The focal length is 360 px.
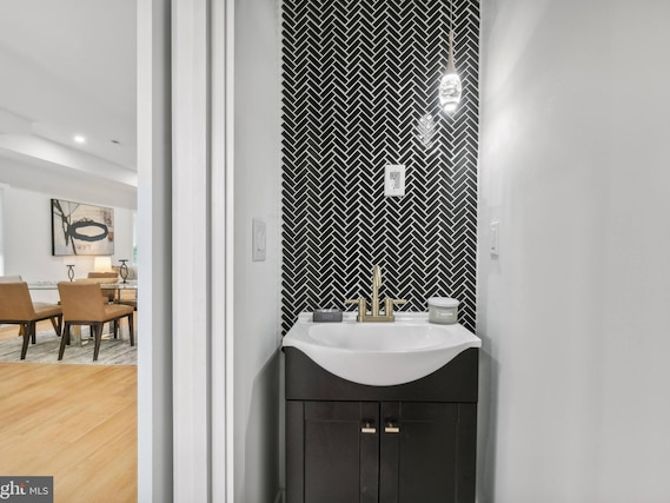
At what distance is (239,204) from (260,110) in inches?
17.8

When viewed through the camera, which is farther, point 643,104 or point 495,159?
point 495,159

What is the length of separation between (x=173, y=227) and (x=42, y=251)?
646 cm

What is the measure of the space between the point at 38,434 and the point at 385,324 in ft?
7.57

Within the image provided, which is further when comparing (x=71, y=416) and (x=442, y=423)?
(x=71, y=416)

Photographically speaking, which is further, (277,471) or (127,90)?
(127,90)

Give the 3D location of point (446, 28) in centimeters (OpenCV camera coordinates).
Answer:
(51, -102, 162)

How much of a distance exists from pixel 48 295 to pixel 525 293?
23.9 feet

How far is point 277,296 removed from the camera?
5.31ft

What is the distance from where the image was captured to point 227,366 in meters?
0.95

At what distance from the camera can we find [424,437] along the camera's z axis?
4.18 feet

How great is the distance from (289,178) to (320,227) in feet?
0.90

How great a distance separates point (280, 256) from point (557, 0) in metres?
1.33

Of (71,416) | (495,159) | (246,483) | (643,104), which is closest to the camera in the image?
(643,104)

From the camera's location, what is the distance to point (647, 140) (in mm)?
667

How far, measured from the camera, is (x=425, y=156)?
1.63 meters

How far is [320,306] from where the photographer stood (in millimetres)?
1682

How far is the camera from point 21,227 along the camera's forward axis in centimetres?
540

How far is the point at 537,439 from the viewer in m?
1.07

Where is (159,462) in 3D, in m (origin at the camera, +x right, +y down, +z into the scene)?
(-0.40, 0.48, 0.83)

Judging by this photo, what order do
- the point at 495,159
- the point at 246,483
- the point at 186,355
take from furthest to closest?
the point at 495,159
the point at 246,483
the point at 186,355

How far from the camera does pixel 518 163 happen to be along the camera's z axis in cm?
122

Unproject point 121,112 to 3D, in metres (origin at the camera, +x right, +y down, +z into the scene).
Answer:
(-2.38, -1.56, 4.10)
